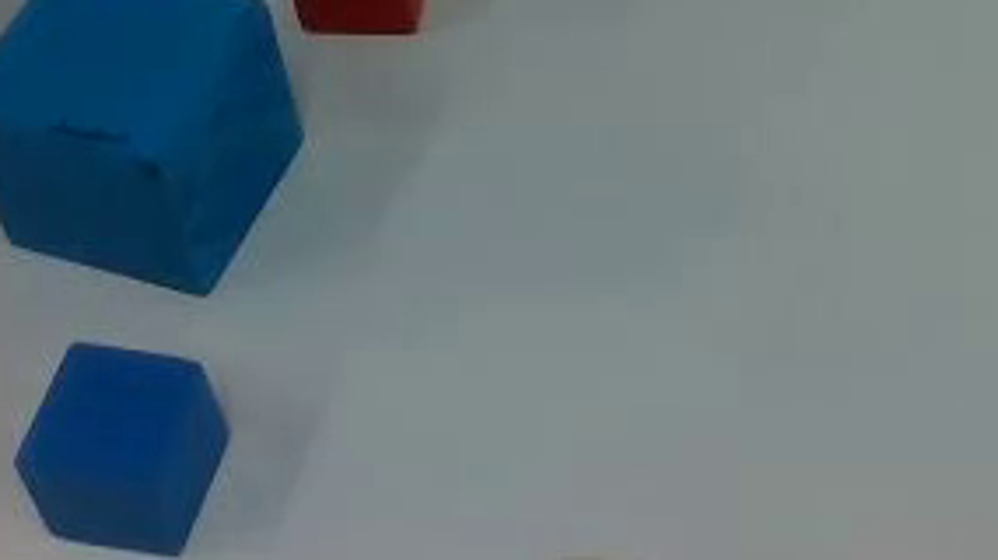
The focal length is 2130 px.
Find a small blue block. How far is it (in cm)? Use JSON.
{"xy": [120, 453], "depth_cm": 42.7}
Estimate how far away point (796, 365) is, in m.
0.474
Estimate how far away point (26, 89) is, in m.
0.459
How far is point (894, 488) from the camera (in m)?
0.454
